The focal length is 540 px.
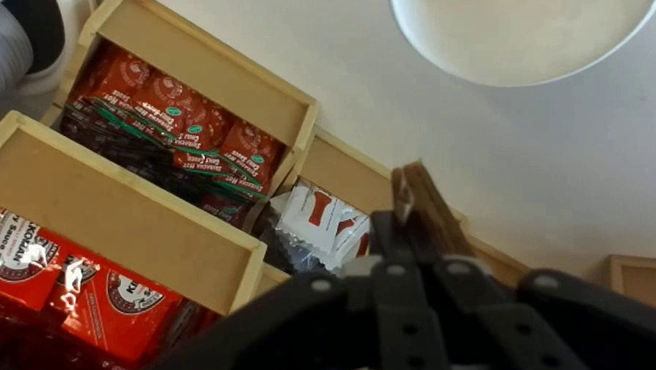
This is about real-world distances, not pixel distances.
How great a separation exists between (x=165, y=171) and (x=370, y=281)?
29.6 centimetres

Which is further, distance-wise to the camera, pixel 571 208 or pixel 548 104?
pixel 571 208

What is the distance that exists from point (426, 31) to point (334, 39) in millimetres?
162

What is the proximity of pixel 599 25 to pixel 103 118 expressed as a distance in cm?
30.4

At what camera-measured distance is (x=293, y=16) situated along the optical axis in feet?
1.179

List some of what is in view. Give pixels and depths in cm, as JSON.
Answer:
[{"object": "sachet", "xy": [427, 207], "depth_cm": 16.0}]

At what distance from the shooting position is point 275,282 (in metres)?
0.344

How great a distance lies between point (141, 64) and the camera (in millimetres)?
364

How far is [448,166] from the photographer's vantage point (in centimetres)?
43.5

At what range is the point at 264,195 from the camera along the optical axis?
38.2 cm

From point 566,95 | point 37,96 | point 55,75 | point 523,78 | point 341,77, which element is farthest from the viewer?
point 37,96

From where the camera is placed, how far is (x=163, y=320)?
12.19 inches

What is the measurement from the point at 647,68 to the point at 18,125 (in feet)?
1.185

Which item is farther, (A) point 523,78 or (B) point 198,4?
(B) point 198,4

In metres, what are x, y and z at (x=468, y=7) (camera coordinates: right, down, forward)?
(0.055, -0.070, 0.215)

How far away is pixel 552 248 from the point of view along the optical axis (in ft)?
1.590

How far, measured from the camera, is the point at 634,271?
0.451 metres

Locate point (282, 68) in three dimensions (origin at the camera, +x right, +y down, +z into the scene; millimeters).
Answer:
(-34, -86, 397)
